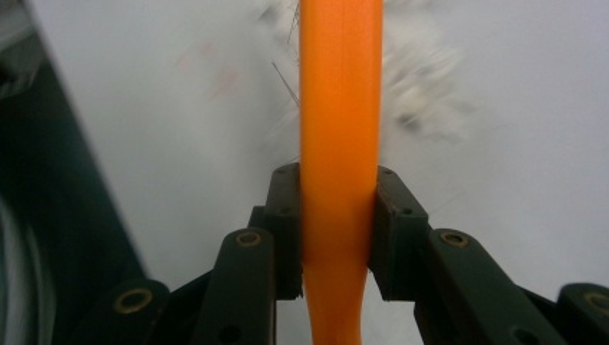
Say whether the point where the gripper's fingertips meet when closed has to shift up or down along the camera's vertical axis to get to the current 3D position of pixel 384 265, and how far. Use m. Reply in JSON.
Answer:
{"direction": "down", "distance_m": 0.017}

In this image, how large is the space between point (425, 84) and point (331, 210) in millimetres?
166

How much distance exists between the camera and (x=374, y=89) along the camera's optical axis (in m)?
0.08

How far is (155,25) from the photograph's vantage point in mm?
240

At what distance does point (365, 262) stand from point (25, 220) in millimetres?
245

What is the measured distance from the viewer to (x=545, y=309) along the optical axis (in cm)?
6.2

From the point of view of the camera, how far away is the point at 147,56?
235 mm

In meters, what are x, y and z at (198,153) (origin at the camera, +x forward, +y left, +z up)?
(0.217, 0.073, 0.013)

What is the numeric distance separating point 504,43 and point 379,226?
0.21m

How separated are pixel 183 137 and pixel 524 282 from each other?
9.46 inches

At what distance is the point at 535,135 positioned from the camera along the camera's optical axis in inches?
8.03

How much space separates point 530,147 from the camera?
203 mm

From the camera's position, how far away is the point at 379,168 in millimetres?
110

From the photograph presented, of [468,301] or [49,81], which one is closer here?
[468,301]

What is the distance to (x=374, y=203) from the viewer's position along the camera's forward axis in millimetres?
90

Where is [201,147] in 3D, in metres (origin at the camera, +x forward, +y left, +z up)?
(0.218, 0.071, 0.017)

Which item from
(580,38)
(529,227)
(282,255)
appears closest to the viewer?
(282,255)

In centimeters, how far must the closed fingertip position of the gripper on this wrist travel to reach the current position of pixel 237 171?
11.4

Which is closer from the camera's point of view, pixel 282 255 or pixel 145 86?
pixel 282 255

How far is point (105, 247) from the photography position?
0.21 meters

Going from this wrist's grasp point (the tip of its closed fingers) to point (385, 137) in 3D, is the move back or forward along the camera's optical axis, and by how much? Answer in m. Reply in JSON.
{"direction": "forward", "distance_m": 0.098}

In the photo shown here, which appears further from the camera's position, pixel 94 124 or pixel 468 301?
pixel 94 124

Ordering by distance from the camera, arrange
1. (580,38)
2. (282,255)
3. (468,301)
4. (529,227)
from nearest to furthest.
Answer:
(468,301), (282,255), (529,227), (580,38)

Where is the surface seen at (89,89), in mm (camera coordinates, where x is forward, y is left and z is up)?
(231, 160, 61)

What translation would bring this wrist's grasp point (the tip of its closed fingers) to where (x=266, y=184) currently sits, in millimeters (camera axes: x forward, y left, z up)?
(97, 34, -2)

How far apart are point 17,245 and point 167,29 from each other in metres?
0.19

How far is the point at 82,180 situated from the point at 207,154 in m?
0.09
